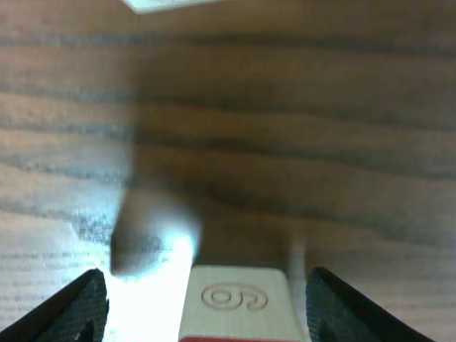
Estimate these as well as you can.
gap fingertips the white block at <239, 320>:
1.9 cm
